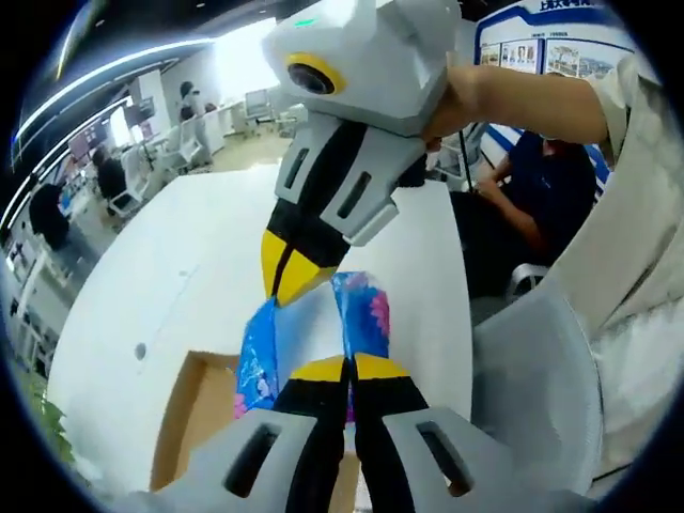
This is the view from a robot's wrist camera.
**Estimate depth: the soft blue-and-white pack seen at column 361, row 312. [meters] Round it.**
0.13 meters.

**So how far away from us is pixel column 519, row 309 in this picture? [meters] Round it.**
The camera is 0.25 meters from pixel column 519, row 309.

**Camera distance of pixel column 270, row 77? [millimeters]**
About 3284 millimeters from the camera.

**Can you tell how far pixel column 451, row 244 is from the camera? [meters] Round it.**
Roughly 0.46 meters.

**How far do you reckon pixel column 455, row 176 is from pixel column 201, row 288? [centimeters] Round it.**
I get 162 centimeters.

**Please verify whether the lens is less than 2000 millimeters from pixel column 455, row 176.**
Yes.

